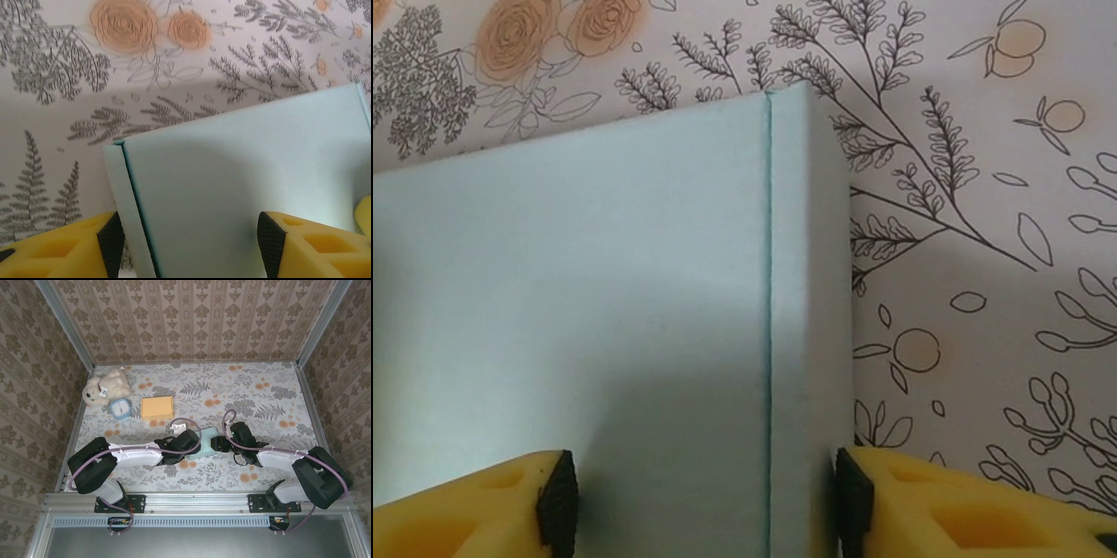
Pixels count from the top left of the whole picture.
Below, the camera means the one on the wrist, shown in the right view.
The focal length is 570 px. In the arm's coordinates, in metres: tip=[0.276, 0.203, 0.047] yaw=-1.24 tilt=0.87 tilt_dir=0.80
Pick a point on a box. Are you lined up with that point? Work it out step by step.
Box: at (552, 306)
Spot straight below the gripper: (706, 476)
Error right in the picture ≈ -0.026 m
Error up in the picture ≈ 0.030 m
Picture right, in the arm's axes = (cos(yaw), sin(yaw)) = (cos(-1.24), sin(-1.24)) = (0.325, -0.946)
Picture up, in the arm's axes = (-sin(yaw), cos(yaw)) = (0.946, 0.325)
Move = error right * picture right + error up * picture up = -0.026 * (0.325, -0.946) + 0.030 * (0.946, 0.325) = (0.020, 0.034) m
Goal = tip + move = (0.276, 0.203) + (0.020, 0.034) = (0.296, 0.237) m
Length of the move = sqrt(0.020^2 + 0.034^2) = 0.039 m
Lined up (within 0.02 m)? 0.039 >= 0.02, so no
